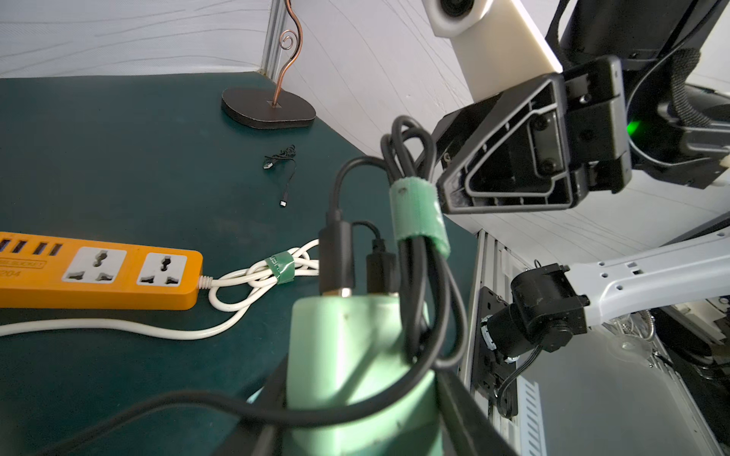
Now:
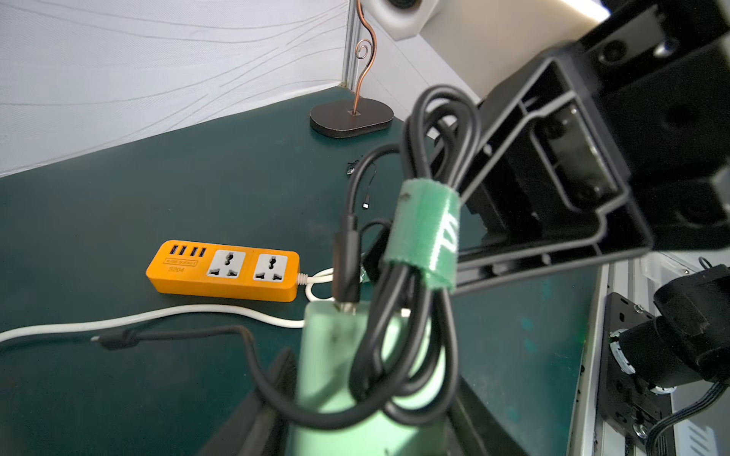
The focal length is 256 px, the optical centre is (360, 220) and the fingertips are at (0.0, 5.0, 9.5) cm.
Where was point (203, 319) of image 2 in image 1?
[54, 340]
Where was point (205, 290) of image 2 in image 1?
[58, 300]
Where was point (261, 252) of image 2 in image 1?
[149, 250]
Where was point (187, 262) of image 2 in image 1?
[27, 263]
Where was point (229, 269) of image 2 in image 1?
[99, 272]
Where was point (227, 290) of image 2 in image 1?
[95, 300]
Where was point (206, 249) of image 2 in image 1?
[62, 245]
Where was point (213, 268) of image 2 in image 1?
[73, 270]
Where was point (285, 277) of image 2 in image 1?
[183, 280]
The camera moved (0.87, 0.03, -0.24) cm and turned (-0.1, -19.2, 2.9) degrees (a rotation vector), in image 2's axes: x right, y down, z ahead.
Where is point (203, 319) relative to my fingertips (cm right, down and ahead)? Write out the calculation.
Match in image 1: (54, 340)
Lens distortion: small
Without the rotation = (54, 340) rotated by (0.1, 19.2, -2.9) degrees = (211, 319)
Disparity in x = 211 − 203 = 8 px, too small to triangulate
Estimated depth ≈ 27.8 cm
Right of the camera ≈ -17.1 cm
Down from the camera ≈ 10.1 cm
Offset = (right, down, depth) − fingertips = (-17.1, 10.1, 27.8) − (0.0, 5.0, 9.5) = (-17.1, 5.1, 18.3) cm
Between the fingers? no
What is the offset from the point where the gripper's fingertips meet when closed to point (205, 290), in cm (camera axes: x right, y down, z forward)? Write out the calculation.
Match in image 1: (58, 300)
Lens distortion: small
Without the rotation = (58, 300) rotated by (0.1, 19.2, -2.9) degrees = (212, 289)
Disparity in x = 212 − 205 = 7 px, too small to triangulate
Estimated depth ≈ 28.3 cm
Right of the camera ≈ -17.2 cm
Down from the camera ≈ 7.2 cm
Offset = (right, down, depth) − fingertips = (-17.2, 7.2, 28.3) − (0.0, 5.0, 9.5) = (-17.2, 2.2, 18.8) cm
Between the fingers? no
